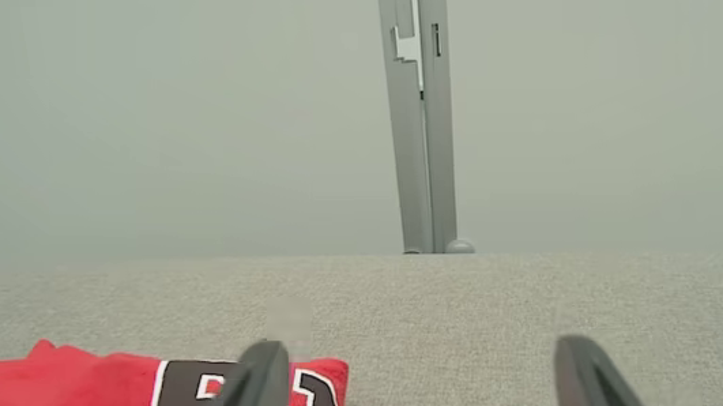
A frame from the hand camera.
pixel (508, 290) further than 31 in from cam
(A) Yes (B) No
B
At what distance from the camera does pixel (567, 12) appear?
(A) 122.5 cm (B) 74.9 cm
B
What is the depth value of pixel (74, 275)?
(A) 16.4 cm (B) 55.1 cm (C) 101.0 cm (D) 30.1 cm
B
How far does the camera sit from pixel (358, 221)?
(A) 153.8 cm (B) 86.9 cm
B
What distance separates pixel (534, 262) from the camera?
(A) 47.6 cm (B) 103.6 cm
A
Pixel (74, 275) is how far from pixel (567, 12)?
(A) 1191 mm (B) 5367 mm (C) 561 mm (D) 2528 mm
C
